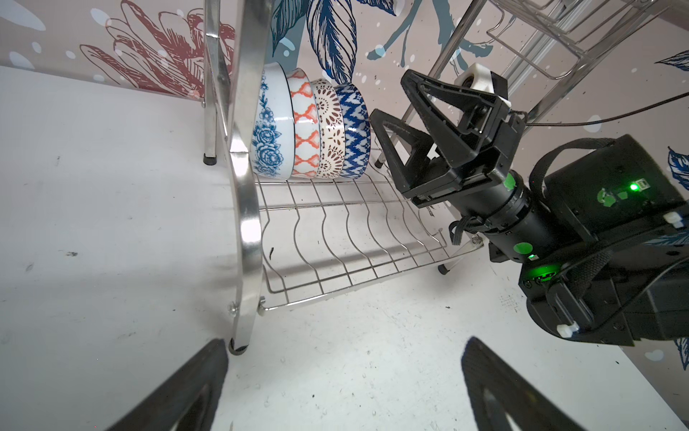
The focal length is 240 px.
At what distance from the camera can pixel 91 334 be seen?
184 millimetres

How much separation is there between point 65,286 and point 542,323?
40.8 cm

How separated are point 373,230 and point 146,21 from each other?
434 mm

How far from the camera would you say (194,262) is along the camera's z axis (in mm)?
245

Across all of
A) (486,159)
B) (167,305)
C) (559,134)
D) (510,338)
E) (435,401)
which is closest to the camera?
(486,159)

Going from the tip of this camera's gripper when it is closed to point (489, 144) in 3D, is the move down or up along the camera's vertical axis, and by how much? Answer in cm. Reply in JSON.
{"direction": "up", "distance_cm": 9.8}

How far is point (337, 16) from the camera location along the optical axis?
43.5 cm

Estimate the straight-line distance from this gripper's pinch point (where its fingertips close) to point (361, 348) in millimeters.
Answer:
192

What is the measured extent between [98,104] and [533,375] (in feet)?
2.222

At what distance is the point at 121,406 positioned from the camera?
0.554 feet

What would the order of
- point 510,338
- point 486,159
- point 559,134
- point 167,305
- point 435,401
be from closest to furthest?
point 486,159 < point 167,305 < point 435,401 < point 510,338 < point 559,134

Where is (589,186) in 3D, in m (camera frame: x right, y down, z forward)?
(0.190, -0.017, 0.187)

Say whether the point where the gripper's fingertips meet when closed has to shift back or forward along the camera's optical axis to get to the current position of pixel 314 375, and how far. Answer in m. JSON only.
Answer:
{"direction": "forward", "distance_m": 0.134}

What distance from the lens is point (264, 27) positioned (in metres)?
0.107

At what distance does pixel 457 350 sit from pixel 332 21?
1.739ft

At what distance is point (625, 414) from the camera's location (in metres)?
0.364

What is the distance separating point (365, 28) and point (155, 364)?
0.555m

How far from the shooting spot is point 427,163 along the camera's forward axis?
0.830ft

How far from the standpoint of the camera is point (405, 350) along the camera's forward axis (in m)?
0.282

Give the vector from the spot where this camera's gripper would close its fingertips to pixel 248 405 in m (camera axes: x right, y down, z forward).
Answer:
(-0.076, 0.097, 0.102)

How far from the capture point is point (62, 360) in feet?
0.559

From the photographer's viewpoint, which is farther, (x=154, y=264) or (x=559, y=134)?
(x=559, y=134)

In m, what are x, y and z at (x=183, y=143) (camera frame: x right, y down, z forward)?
(-0.219, -0.086, 0.333)

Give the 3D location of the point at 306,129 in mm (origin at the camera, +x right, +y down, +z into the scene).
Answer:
(-36, -75, 240)

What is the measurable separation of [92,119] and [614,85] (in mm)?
914

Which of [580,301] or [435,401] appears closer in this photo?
[580,301]

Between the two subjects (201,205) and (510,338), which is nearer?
(201,205)
